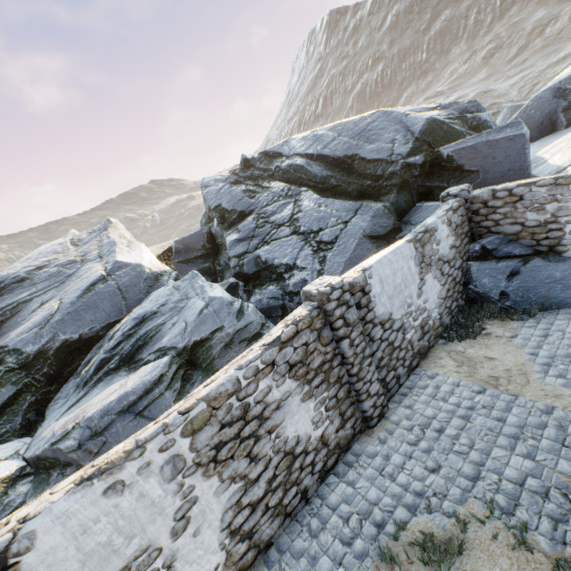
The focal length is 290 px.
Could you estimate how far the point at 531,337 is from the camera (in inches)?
258

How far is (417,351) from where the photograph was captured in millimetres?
7008

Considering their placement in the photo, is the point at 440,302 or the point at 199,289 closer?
the point at 440,302

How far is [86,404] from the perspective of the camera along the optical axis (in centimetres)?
724

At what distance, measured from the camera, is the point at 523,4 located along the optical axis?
49031 mm

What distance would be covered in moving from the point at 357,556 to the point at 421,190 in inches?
419

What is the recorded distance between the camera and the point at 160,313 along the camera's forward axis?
936 cm

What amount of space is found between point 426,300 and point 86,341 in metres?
11.5

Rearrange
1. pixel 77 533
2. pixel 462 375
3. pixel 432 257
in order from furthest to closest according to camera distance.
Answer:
1. pixel 432 257
2. pixel 462 375
3. pixel 77 533

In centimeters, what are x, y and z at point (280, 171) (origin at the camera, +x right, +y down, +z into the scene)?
(-24, -548, 1374)

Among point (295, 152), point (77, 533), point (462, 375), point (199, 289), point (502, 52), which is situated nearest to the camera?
point (77, 533)

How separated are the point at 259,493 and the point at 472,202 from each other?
348 inches

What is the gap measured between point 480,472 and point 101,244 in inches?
659

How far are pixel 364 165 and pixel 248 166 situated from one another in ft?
21.8

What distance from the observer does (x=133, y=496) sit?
3.45 metres

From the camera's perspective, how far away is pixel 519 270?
765 cm

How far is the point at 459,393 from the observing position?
5949mm

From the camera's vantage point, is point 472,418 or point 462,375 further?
point 462,375

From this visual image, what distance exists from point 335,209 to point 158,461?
29.8 ft

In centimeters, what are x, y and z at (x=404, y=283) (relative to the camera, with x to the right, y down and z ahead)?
(276, -5, 661)

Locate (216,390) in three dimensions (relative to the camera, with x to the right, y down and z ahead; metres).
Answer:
(-0.98, 1.48, 4.04)

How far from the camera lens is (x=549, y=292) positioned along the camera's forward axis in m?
7.24

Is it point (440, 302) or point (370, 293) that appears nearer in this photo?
point (370, 293)
